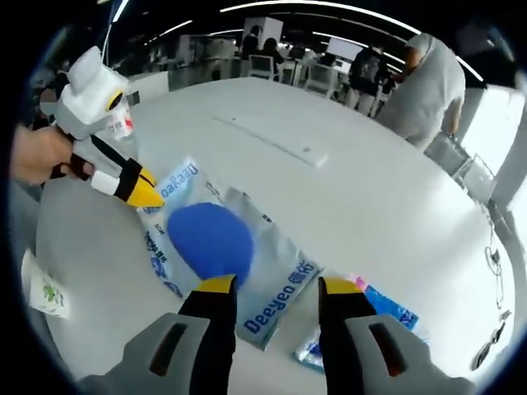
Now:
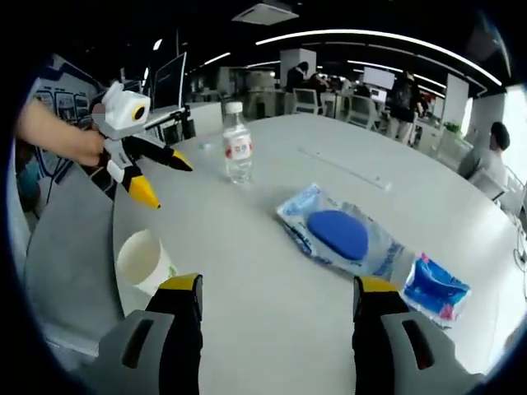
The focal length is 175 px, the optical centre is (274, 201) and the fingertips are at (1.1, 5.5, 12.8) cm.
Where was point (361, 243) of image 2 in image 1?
[240, 262]
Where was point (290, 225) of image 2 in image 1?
[145, 230]
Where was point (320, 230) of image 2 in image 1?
[180, 238]
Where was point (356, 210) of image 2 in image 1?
[246, 201]
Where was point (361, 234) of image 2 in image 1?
[242, 246]
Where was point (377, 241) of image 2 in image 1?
[272, 258]
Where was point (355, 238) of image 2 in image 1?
[232, 251]
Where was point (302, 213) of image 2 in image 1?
[166, 209]
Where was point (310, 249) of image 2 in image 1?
[163, 269]
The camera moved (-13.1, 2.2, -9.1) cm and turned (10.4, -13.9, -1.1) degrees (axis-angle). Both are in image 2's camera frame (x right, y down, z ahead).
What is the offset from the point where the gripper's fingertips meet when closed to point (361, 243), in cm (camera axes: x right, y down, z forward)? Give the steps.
In image 1: (240, 262)
Lens distortion: too large to triangulate
Depth ≈ 23.6 cm
Right of the camera ≈ 13.0 cm
Down from the camera ≈ 6.5 cm
From the fingertips = (right, down, depth) - fingertips = (13.0, 6.5, 23.6) - (1.1, 5.5, 12.8) = (11.9, 1.0, 10.8) cm
Between the fingers? no
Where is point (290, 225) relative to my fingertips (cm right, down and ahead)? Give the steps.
In image 1: (145, 230)
Lens distortion: too large to triangulate
Depth ≈ 27.1 cm
Right of the camera ≈ 2.4 cm
Down from the camera ≈ 3.9 cm
From the fingertips = (right, down, depth) - fingertips = (2.4, 3.9, 27.1) - (1.1, 5.5, 12.8) = (1.3, -1.6, 14.3) cm
Between the fingers? no
